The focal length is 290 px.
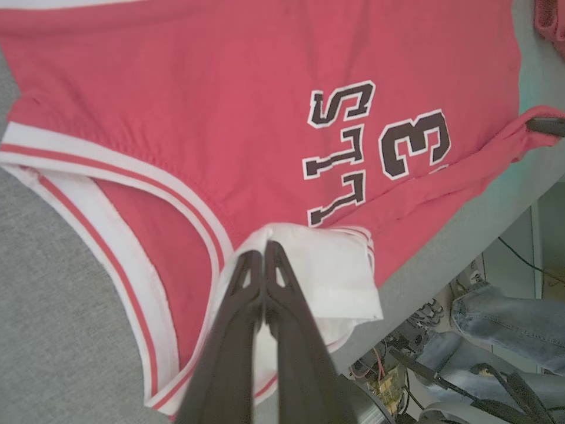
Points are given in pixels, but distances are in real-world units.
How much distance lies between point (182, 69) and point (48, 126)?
7.0 centimetres

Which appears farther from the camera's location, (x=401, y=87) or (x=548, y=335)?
(x=548, y=335)

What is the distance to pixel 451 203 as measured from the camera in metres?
0.27

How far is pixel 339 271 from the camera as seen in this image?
13.9cm

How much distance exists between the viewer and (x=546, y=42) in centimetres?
35.8

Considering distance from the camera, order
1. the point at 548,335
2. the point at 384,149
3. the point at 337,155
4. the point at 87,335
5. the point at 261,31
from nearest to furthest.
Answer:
the point at 87,335 < the point at 261,31 < the point at 337,155 < the point at 384,149 < the point at 548,335

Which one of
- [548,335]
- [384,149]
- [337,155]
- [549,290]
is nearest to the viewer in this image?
[337,155]

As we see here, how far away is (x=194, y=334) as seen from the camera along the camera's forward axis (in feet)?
0.56

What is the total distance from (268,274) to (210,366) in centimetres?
3.4

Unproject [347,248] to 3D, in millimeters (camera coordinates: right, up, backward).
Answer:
(32, -19, -146)

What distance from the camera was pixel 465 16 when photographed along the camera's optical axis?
262 mm

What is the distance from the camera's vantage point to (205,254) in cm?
16.7

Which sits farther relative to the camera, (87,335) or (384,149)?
(384,149)

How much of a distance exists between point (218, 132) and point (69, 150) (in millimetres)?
74

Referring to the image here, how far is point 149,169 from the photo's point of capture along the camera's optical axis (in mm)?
145

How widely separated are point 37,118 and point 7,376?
127 mm

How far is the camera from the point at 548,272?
105.3 cm

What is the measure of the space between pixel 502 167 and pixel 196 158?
28.6cm

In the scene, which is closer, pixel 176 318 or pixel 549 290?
pixel 176 318

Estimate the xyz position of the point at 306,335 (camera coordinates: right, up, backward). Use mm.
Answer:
(6, -29, -66)

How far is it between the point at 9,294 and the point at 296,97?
18.8 centimetres

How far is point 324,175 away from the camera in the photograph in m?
0.20

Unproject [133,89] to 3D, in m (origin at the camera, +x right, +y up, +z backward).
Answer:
(-0.075, 0.061, -0.140)
